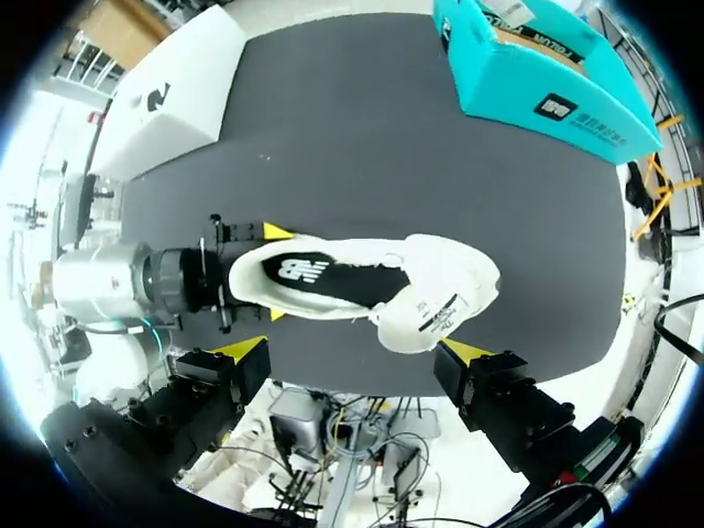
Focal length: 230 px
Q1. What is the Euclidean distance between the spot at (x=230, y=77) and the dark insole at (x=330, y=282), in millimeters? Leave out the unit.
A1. 440

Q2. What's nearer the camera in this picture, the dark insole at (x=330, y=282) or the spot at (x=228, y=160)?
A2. dark insole at (x=330, y=282)

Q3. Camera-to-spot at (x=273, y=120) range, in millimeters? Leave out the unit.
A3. 307

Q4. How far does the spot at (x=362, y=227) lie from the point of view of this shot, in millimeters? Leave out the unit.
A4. 293

